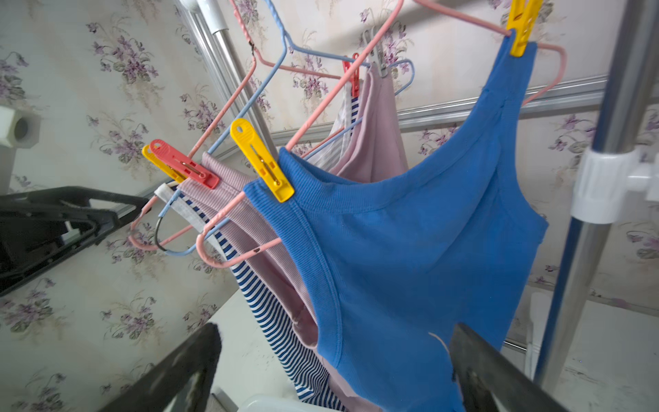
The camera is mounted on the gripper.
Query: what sideways move puts the gripper in line with the red clothespin located at <172, 158>? (in metres) No need to be exact. Answer in JSON. Count right as positive.
Result: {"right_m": -0.13}
Query: To aim at the yellow clothespin located at <243, 133>, where should the TCP go, across and up or down? (in metres) No need to be exact. Answer in JSON. Positive means right and down.
Result: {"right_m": -0.06, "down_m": -0.06}
Query: Suppose you drive the end effector forward by 0.04 m. Would you still come up short of the yellow clothespin located at <243, 133>? Answer in JSON.
Result: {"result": true}
Query: How far to go forward till I'm level with the red clothespin located at <172, 158>? (in metres) No need to be exact. Answer in JSON.
Result: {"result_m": 0.11}
Query: Gripper-frame vertical error to the red clothespin located at <172, 158>? (in metres) No need to be exact. Answer in JSON. Count down as positive.
Result: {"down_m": -0.04}
